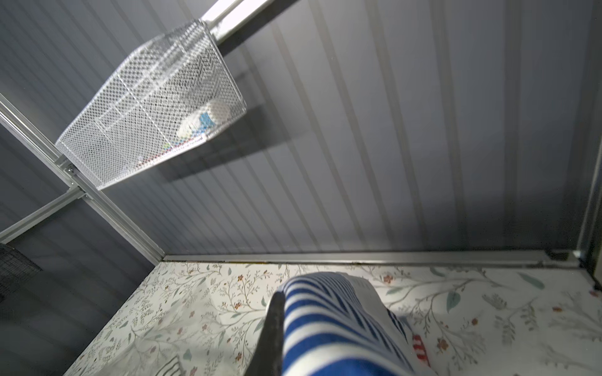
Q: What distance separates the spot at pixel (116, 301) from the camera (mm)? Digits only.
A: 760
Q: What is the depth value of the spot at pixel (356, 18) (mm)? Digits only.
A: 243
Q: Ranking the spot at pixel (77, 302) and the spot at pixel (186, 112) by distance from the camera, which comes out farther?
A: spot at pixel (77, 302)
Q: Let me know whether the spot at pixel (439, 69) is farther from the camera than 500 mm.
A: no
